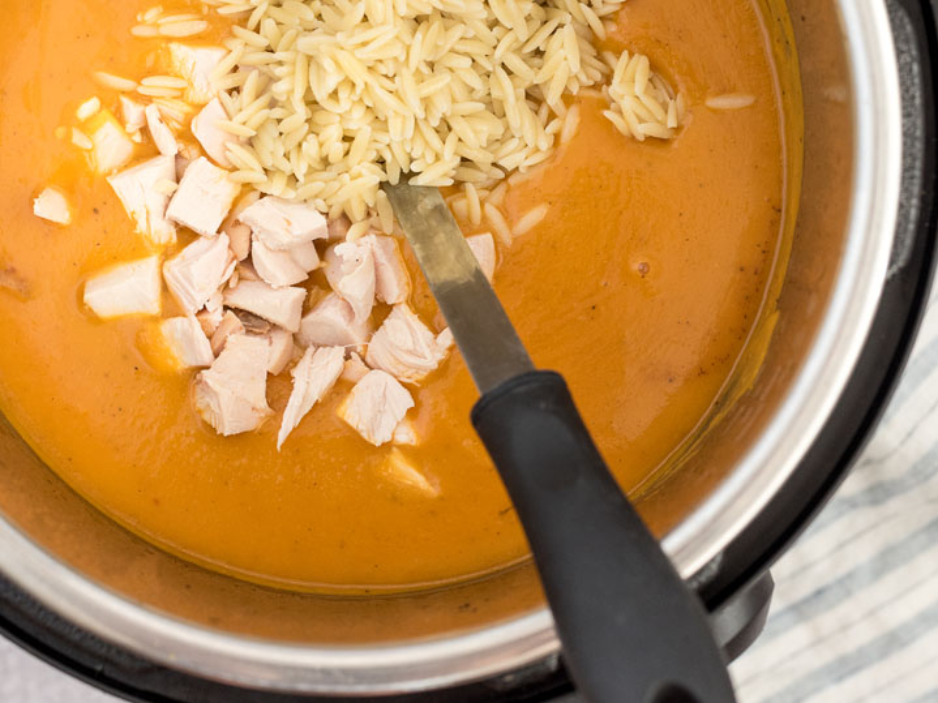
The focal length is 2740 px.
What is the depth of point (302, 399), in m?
0.644
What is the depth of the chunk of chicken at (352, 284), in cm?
64.9
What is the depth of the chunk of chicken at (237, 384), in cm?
64.4
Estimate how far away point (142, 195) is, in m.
0.647
